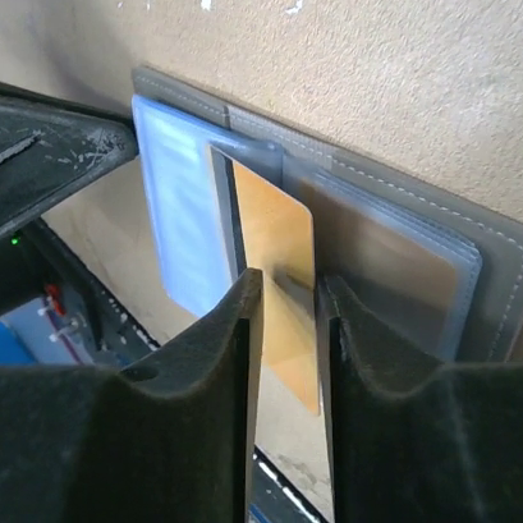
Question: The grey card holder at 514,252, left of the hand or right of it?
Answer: Right.

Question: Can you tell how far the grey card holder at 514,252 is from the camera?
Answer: Around 11.1 centimeters.

